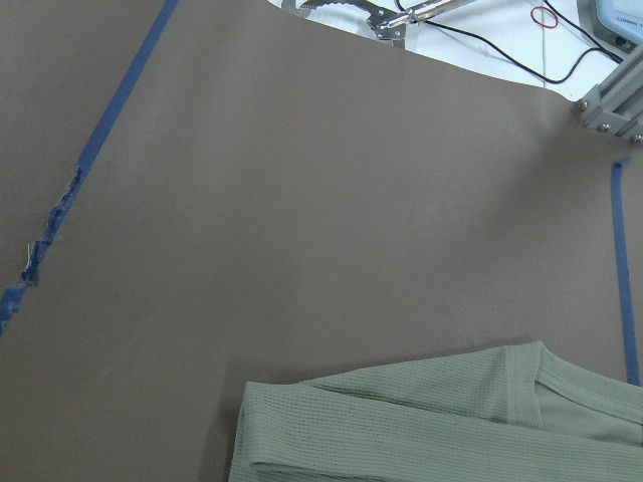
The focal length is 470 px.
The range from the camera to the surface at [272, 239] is 313 millimetres.
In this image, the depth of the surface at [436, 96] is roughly 400 millimetres.
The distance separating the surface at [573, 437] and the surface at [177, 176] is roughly 309 millimetres.
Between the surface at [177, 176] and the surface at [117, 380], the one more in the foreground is the surface at [117, 380].
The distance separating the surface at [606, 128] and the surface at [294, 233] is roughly 299 millimetres.
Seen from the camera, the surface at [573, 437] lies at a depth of 295 millimetres.
